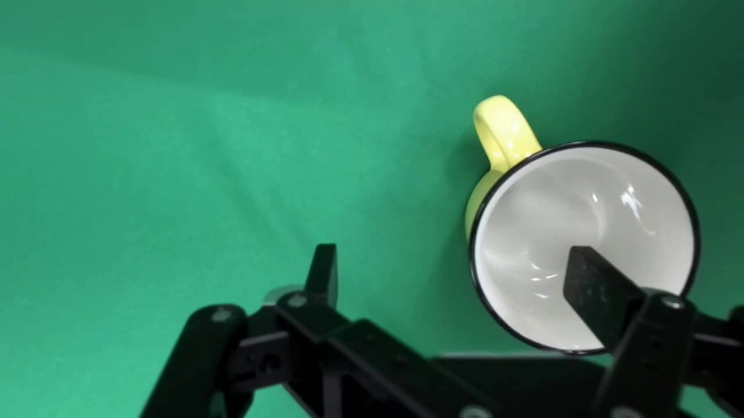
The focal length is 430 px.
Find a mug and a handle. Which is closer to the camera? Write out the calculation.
Mug: pixel (577, 193), depth ≈ 24.7 cm
Handle: pixel (507, 138), depth ≈ 19.8 cm
Depths: 19.8 < 24.7
Answer: handle
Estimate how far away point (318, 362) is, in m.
0.10
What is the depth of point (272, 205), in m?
0.29
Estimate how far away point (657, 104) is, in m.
0.25
